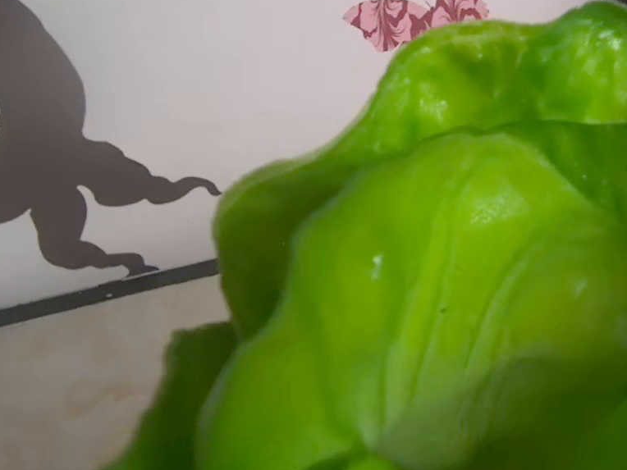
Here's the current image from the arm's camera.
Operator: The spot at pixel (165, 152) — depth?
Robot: 53.7cm
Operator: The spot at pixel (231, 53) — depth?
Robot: 51.0cm
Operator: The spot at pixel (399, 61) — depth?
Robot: 8.8cm
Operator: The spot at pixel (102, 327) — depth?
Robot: 50.4cm
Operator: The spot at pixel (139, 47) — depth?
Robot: 48.3cm
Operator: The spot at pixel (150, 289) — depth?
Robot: 56.2cm
